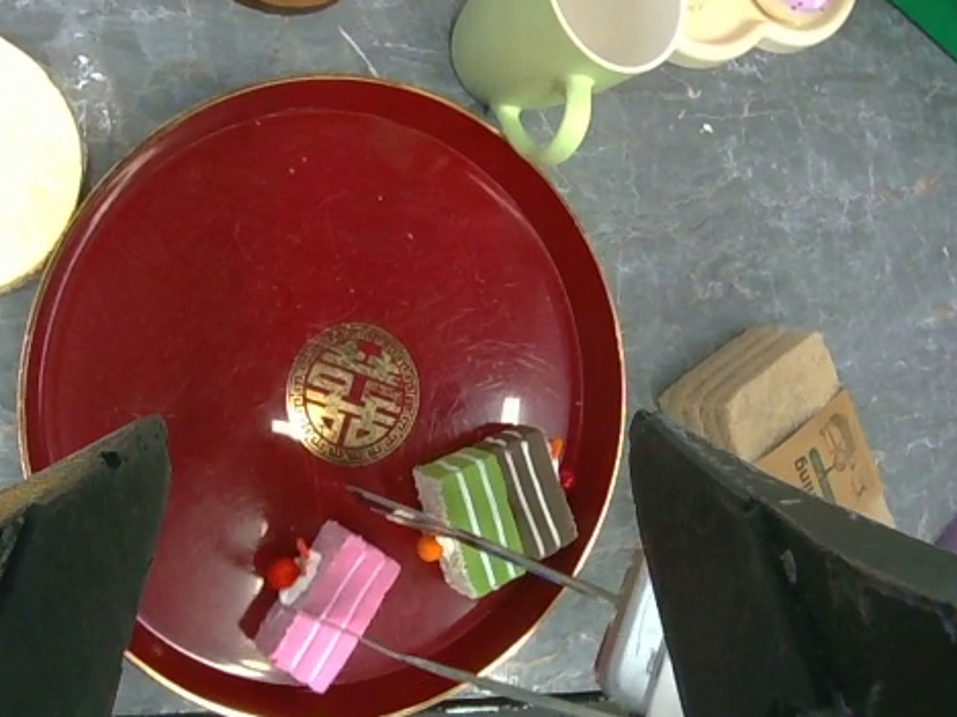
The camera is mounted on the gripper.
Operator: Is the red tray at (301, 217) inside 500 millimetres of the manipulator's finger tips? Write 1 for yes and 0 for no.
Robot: 1
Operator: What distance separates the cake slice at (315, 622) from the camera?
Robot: approx. 353 millimetres
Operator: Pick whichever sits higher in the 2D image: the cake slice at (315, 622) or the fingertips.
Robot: the fingertips
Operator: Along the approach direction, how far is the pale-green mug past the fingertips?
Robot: approx. 235 millimetres
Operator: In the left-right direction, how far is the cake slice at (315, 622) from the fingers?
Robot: 38 millimetres to the left
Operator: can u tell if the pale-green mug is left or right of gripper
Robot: right
